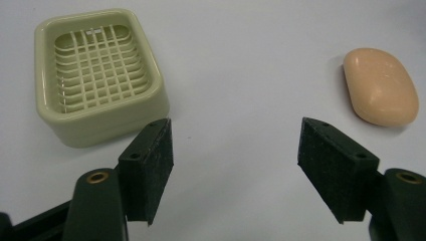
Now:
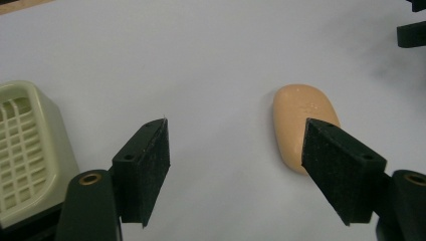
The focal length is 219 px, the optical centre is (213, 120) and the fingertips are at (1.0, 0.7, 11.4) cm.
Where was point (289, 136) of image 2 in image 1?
[362, 91]
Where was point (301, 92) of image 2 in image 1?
[372, 57]
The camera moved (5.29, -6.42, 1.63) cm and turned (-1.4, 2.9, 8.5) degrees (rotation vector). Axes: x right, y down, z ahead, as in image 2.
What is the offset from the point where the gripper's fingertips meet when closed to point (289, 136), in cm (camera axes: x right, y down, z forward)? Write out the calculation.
Match in image 1: (362, 91)
Lens distortion: small
Without the rotation = (362, 91) rotated by (1.4, -2.9, -8.5) degrees = (341, 66)
Disparity in y = 66 - 136 = -70 px
Pixels from centre = 66 - 120 = -54 px
Depth = (focal length × move down - pixels from centre × move ahead) / disparity = (219 × (-6.42) - (-54) × 1.63) / (-70) = (-1405.98 - (-88.02)) / (-70) = -1317.96 / (-70) = 18.8 cm
Right of the camera = (x - centre x) × depth / focal length = (289 - 213) × 18.8 / 219 = 6.5 cm
Down from the camera = (y - centre y) × depth / focal length = (136 - 120) × 18.8 / 219 = 1.4 cm
From the fingertips = (right, down, depth) - fingertips = (6.5, 1.4, 18.8) - (1.0, 0.7, 11.4) = (5.5, 0.7, 7.4) cm
Would the fingertips close on that exact spot? no
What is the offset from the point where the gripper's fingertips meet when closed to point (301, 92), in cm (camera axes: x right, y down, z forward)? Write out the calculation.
Match in image 1: (372, 57)
Lens distortion: small
Without the rotation = (372, 57) rotated by (1.4, -2.9, -8.5) degrees = (346, 32)
Disparity in y = 32 - 92 = -60 px
Pixels from centre = 32 - 120 = -88 px
Depth = (focal length × move down - pixels from centre × move ahead) / disparity = (219 × (-6.42) - (-88) × 1.63) / (-60) = (-1405.98 - (-143.44)) / (-60) = -1262.54 / (-60) = 21.0 cm
Right of the camera = (x - centre x) × depth / focal length = (301 - 213) × 21.0 / 219 = 8.4 cm
Down from the camera = (y - centre y) × depth / focal length = (92 - 120) × 21.0 / 219 = -2.7 cm
From the fingertips = (right, down, depth) - fingertips = (8.4, -2.7, 21.0) - (1.0, 0.7, 11.4) = (7.4, -3.4, 9.6) cm
Would the fingertips close on that exact spot? no
